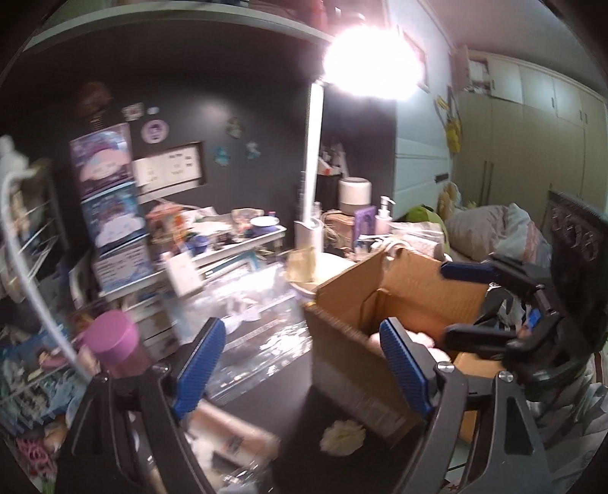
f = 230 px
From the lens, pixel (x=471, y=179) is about seventy-nine inches away.
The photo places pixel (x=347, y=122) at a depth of twenty-four inches.
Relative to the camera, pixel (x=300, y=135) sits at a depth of twenty-four inches.
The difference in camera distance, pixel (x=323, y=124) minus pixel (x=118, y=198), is fifteen inches.
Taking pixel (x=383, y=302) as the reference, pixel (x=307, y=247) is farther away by eight inches.
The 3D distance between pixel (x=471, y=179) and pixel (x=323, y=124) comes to ninety-three inches.
